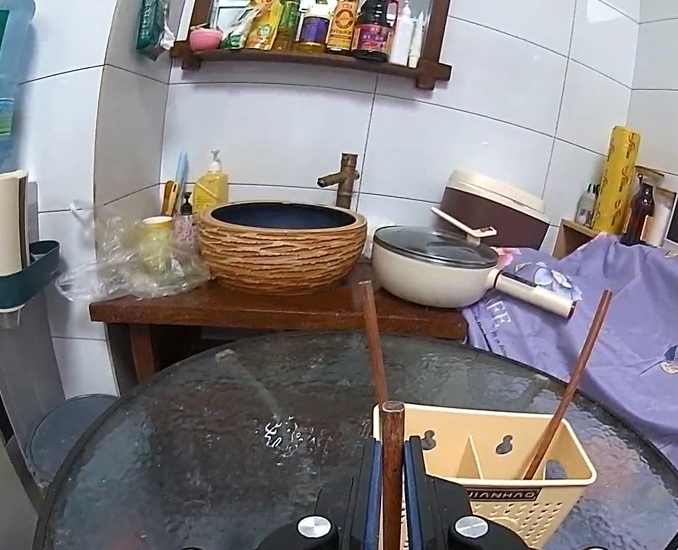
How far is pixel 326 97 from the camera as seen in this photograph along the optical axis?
108.6cm

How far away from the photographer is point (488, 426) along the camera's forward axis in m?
0.262

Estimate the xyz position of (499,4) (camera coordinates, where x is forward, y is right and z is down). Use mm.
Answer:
(1002, 448, -875)

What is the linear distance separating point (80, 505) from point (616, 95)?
1.704 meters

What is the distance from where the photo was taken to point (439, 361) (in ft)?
2.131

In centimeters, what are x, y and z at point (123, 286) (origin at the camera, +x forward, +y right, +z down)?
(77.9, -45.8, 0.6)

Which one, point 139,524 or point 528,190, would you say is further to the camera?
point 528,190

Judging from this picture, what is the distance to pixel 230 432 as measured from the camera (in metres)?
0.441

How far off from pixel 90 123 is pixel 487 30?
3.561ft

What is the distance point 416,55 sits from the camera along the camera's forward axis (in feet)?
3.322

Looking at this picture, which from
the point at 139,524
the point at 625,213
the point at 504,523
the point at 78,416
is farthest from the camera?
the point at 625,213

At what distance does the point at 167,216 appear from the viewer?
1.052 metres

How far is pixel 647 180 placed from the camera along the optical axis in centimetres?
94.2

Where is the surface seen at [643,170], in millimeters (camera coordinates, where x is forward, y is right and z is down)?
(963, 901, -368)

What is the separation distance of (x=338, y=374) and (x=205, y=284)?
426 mm

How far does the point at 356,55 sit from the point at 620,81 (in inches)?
37.25

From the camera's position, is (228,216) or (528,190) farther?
(528,190)

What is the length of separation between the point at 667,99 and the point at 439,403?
126.2 centimetres

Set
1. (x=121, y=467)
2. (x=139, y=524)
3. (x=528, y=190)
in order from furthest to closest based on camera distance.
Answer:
1. (x=528, y=190)
2. (x=121, y=467)
3. (x=139, y=524)

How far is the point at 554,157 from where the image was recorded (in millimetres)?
1174

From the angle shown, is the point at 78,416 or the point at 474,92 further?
the point at 474,92

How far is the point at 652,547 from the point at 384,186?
3.563 feet

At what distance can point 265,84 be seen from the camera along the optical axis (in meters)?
1.061
